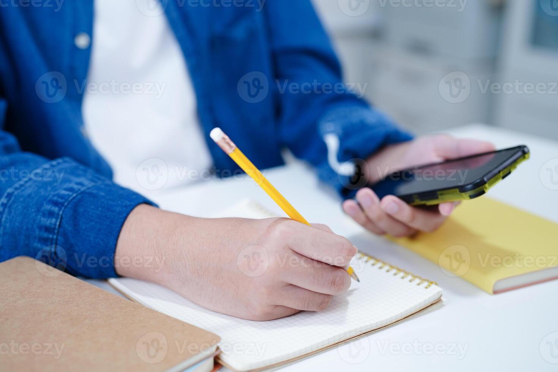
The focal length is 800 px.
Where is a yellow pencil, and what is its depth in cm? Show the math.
Position in the image: (260, 179)
Edge pixels: (212, 130), (359, 280)
Apparent span = sqrt((359 - 212)^2 + (280 - 130)^2) = 210 px
Real span: about 16.2 cm
Distance from the camera = focal length * real span / apparent span = 800 * 16.2 / 210 = 61.7 cm
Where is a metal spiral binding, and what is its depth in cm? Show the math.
Position in the image: (395, 270)
Edge pixels: (357, 254), (436, 285)
Apparent span = sqrt((436 - 357)^2 + (285 - 254)^2) = 85 px
Real span: about 7.2 cm
Distance from the camera = focal length * real span / apparent span = 800 * 7.2 / 85 = 67.8 cm
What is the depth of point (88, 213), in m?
0.671
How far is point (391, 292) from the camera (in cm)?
64.3
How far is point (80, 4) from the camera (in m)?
0.856
